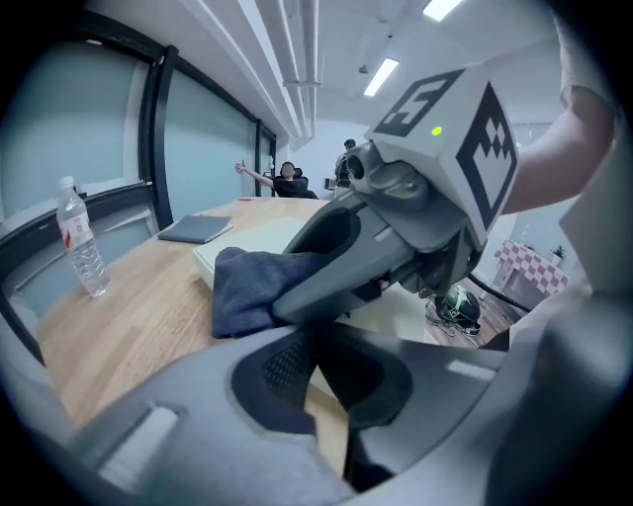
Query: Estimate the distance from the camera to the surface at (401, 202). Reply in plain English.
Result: 3.4 inches from the camera.
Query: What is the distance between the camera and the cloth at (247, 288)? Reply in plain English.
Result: Close to 4.3 inches.
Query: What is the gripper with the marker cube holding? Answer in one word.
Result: Cloth
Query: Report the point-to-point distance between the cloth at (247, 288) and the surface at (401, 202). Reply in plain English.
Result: The distance is about 4.9 inches.
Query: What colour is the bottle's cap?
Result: The bottle's cap is white.
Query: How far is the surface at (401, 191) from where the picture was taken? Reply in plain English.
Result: Depth: 3.3 inches.
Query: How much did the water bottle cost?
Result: Can't tell from a photo.
